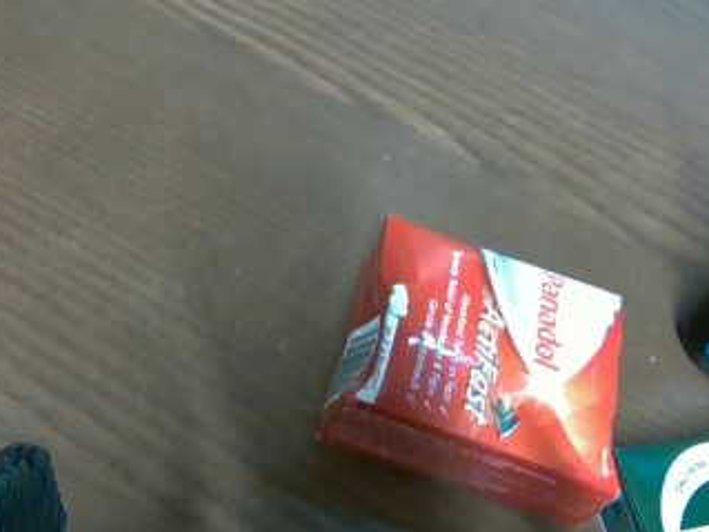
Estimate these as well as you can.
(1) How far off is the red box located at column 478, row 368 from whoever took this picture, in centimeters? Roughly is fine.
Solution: 21
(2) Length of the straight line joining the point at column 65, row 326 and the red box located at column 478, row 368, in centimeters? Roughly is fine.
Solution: 13
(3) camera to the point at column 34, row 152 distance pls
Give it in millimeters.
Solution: 258
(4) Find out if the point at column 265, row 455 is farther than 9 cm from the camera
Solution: yes
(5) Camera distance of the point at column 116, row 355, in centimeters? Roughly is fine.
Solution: 22
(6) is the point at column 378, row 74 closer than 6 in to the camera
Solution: no
